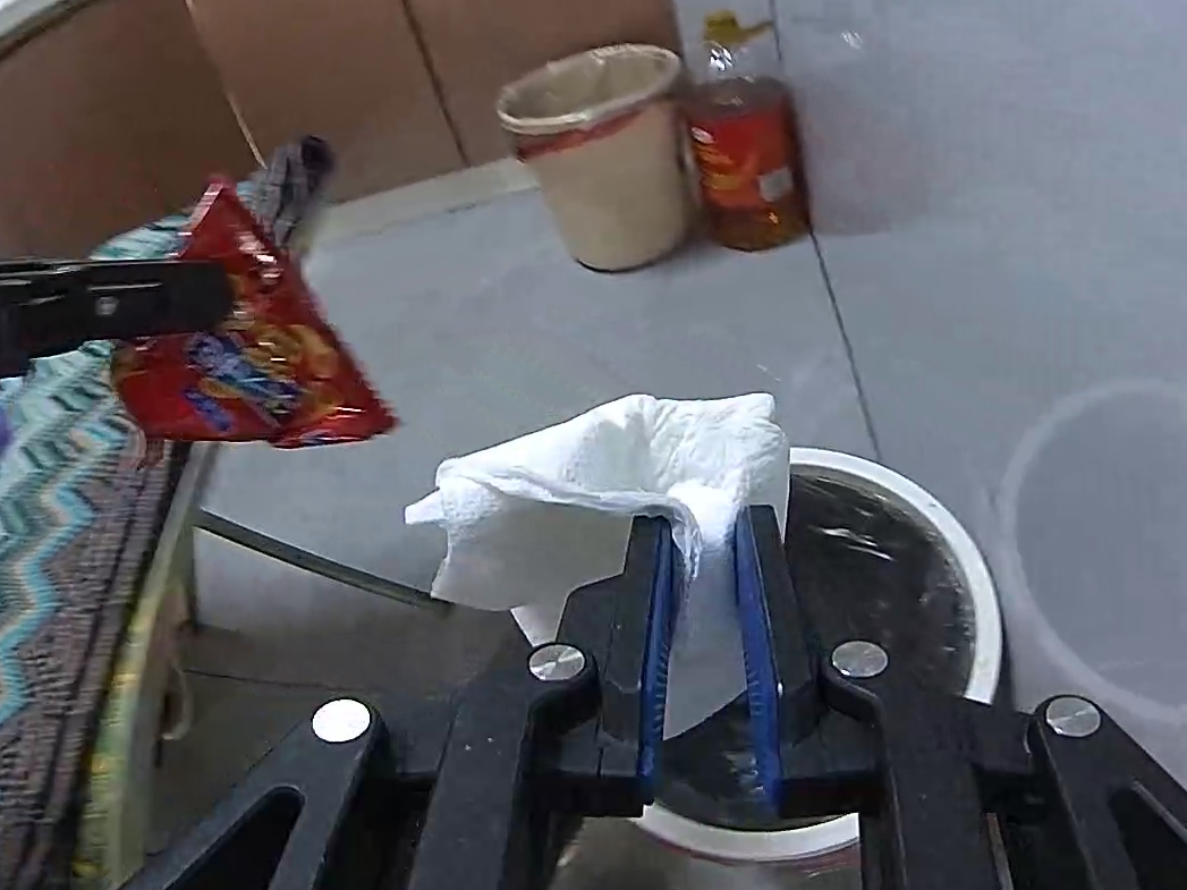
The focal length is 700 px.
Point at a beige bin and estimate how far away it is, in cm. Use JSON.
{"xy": [592, 121], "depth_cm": 88.0}
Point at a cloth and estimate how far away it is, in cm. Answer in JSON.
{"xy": [535, 510], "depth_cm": 12.5}
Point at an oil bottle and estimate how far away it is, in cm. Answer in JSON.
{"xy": [737, 116], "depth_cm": 92.0}
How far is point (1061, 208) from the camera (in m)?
0.208
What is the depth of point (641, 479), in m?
0.132
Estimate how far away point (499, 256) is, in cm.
119.2
